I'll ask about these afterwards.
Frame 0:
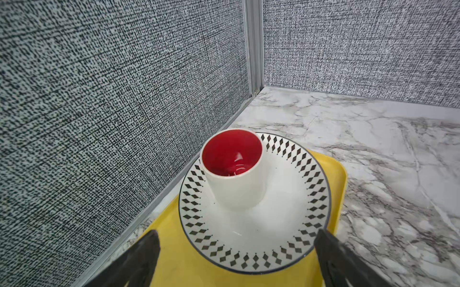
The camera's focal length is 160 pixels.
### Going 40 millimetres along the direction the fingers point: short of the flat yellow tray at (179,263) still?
Yes.

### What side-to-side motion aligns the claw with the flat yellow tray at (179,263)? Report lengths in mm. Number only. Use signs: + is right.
-69

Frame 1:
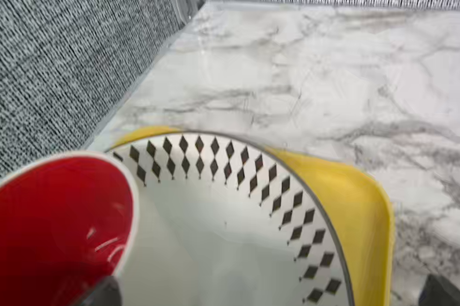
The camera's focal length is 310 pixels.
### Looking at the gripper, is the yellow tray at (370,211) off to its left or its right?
right

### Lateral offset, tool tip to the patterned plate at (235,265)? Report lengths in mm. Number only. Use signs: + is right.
-18

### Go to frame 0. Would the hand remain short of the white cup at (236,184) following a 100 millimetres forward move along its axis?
No.

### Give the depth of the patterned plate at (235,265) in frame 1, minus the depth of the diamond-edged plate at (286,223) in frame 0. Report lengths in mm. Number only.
-28

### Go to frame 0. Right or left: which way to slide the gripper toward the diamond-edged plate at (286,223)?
right

